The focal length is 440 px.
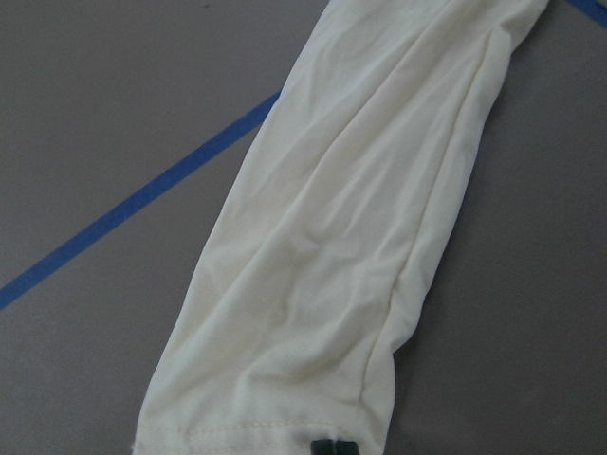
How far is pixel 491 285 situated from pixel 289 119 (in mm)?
119

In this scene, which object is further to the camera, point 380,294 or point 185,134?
point 185,134

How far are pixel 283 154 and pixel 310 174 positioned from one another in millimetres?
18

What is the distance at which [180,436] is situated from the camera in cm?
17.4

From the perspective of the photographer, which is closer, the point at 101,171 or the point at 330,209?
the point at 330,209

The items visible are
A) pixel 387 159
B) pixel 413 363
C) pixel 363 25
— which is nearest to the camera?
pixel 413 363

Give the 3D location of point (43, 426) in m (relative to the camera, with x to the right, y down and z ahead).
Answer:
(-0.115, 0.087, 0.194)

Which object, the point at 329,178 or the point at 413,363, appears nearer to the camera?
the point at 413,363

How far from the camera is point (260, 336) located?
0.184 metres

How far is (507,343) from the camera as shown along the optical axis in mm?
175

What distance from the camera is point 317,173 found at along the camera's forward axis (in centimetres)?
20.1

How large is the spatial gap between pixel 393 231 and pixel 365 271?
2.1 centimetres

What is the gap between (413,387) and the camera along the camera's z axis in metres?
0.176

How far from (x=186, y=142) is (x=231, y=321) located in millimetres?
99

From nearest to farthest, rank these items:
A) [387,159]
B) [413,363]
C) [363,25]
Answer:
[413,363] → [387,159] → [363,25]

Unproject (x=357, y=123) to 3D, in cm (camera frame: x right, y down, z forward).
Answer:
(2.5, -5.0, 20.7)

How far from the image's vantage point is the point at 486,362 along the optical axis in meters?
0.174

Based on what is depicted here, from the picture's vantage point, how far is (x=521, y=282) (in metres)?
0.181

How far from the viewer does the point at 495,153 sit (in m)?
0.201

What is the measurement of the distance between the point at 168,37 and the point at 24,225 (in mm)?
130

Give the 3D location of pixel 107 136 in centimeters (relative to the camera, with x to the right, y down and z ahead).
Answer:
(-10.6, -5.1, 23.8)

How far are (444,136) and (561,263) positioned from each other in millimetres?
73

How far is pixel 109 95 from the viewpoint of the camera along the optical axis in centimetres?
24.6
